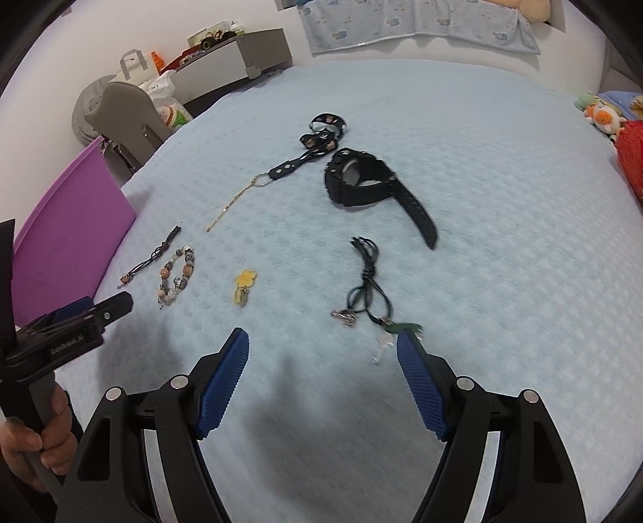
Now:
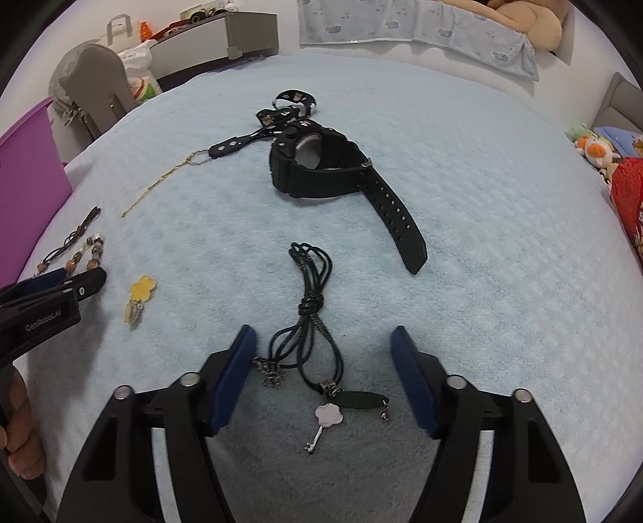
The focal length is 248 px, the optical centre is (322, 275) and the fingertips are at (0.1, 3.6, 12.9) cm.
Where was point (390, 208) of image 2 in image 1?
[413, 207]
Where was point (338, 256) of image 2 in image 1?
[381, 242]
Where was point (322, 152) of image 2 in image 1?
[360, 170]
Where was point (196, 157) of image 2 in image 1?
[259, 180]
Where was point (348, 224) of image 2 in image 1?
[386, 221]
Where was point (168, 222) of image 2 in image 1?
[255, 231]
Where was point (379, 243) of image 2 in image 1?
[407, 231]
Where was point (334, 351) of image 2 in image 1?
[386, 300]
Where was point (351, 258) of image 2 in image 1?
[390, 243]
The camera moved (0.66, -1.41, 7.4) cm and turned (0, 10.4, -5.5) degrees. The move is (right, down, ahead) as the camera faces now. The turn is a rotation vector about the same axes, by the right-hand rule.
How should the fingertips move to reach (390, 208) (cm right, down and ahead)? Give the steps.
Match in image 1: (413, 207)
Lens distortion: too large to triangulate
Depth by eye: about 14.6 cm
Right of the camera: about 4.2 cm
Down from the camera: about -4.2 cm
Offset = (right, down, depth) - fingertips = (4.2, -4.2, 14.6) - (0.1, 3.6, 12.9) = (4.1, -7.8, 1.7) cm
Between the fingers? no
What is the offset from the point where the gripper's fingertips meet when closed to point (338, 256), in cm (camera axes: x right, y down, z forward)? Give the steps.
Match in image 1: (381, 242)
Lens distortion: small
Without the rotation = (381, 242) rotated by (0, -10.4, 5.5) degrees = (338, 246)
Disparity in y = 246 - 256 = -10 px
Pixels from centre = 246 - 275 = -29 px
Depth = (focal length * move down - pixels from centre * move ahead) / disparity = (248 * (-1.41) - (-29) * 7.4) / (-10) = (-349.68 - (-214.6)) / (-10) = -135.08 / (-10) = 13.5 cm
Right of the camera = (x - centre x) * depth / focal length = (338 - 322) * 13.5 / 248 = 0.9 cm
Down from the camera = (y - centre y) * depth / focal length = (256 - 275) * 13.5 / 248 = -1.0 cm
Offset = (right, down, depth) - fingertips = (0.9, -1.0, 13.5) - (0.1, 3.6, 12.9) = (0.8, -4.6, 0.6) cm
Between the fingers? no
